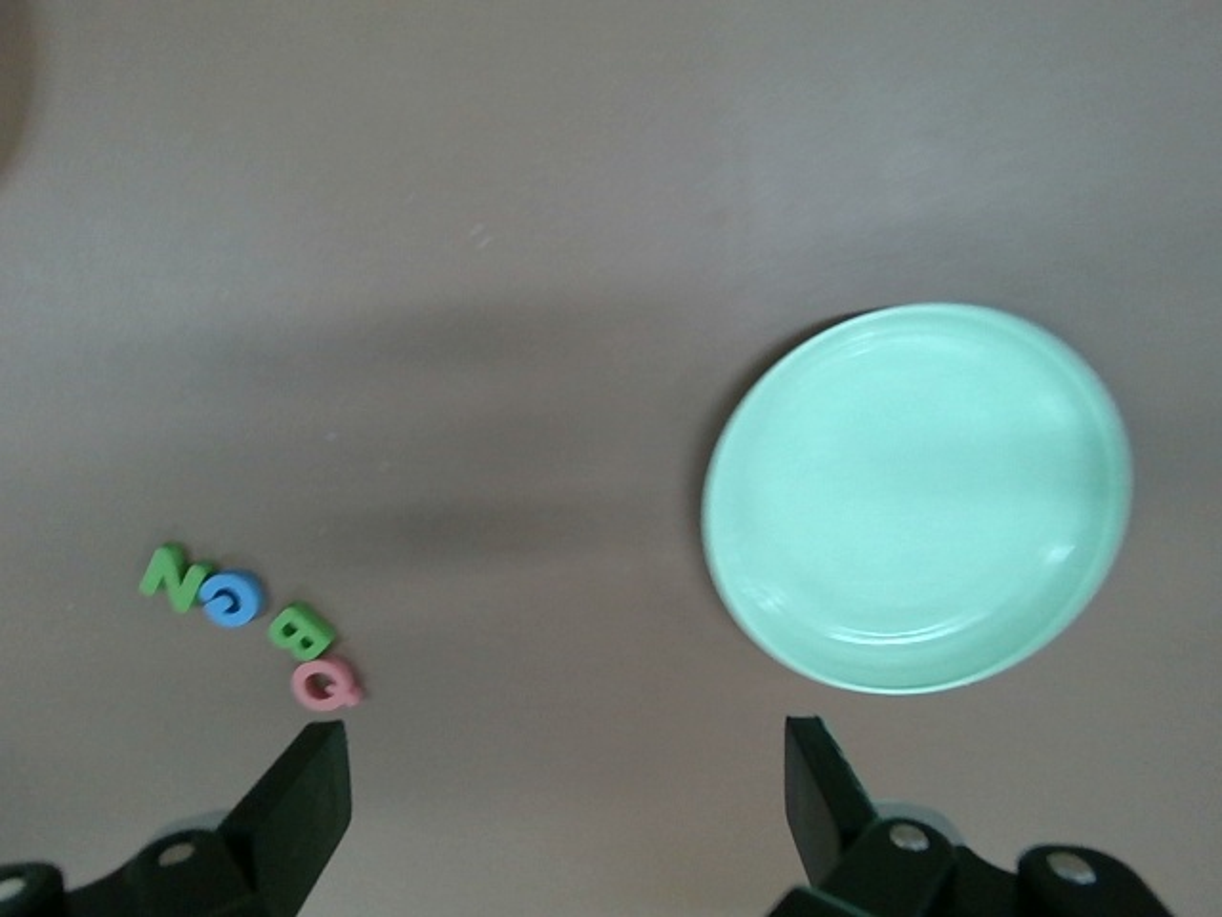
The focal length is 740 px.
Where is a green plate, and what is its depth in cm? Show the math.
Position in the image: (919, 488)
Opposite edges: (705, 498), (1129, 498)
Span in the image = 1129 - 705 = 424 px
Actual span: about 20.0 cm
Distance = focal length * actual span / span in the image = 740 * 20.0 / 424 = 34.9 cm
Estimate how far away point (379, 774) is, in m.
0.439
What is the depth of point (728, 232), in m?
0.351
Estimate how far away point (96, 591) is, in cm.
41.7
